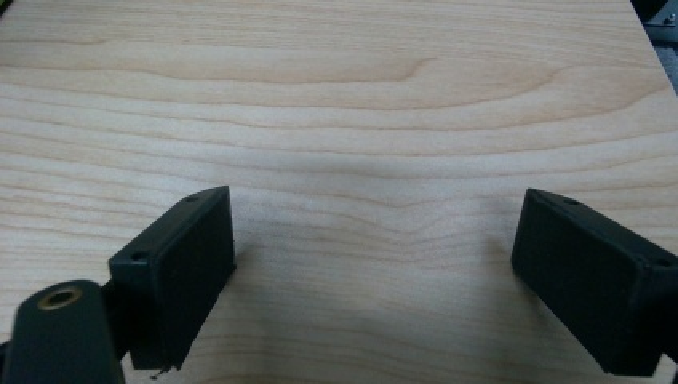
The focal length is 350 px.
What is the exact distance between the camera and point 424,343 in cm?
9.2

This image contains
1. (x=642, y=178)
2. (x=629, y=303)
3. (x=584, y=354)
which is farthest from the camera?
(x=642, y=178)

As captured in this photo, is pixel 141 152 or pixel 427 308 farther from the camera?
pixel 141 152

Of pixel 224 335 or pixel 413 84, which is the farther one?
pixel 413 84

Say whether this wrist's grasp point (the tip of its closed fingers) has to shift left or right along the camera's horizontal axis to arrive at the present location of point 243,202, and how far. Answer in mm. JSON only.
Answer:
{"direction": "left", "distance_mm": 39}

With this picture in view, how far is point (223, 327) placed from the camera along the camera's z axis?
0.308ft

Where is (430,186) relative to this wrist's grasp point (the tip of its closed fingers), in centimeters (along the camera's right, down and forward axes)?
(2.1, -0.8, 0.1)

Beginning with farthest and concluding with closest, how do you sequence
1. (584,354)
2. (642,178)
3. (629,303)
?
1. (642,178)
2. (584,354)
3. (629,303)

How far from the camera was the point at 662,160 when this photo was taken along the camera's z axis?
11.8cm

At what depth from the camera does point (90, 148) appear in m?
0.120

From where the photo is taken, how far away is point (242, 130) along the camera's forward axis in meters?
0.124

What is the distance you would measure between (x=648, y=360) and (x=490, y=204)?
56mm

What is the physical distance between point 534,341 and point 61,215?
0.144 metres

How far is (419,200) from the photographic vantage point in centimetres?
11.1

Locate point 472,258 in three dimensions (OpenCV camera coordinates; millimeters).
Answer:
(40, 20, 103)

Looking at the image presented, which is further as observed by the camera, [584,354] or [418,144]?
[418,144]

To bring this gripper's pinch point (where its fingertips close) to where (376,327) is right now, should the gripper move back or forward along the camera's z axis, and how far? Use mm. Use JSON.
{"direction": "back", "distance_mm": 18}

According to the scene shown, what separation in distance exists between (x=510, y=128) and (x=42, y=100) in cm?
17.4

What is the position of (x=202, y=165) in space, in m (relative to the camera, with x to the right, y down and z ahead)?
(-0.046, -0.009, 0.117)

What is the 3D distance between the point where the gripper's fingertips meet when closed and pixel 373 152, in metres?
0.021

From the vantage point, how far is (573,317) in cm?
7.2

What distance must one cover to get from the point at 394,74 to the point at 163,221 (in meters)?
0.101

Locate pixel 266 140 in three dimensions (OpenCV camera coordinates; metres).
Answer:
(-0.025, -0.018, 0.122)

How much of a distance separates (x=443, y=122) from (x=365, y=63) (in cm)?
4.0

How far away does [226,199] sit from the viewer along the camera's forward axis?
0.085m

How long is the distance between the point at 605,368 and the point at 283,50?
140mm

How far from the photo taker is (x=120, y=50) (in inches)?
5.61
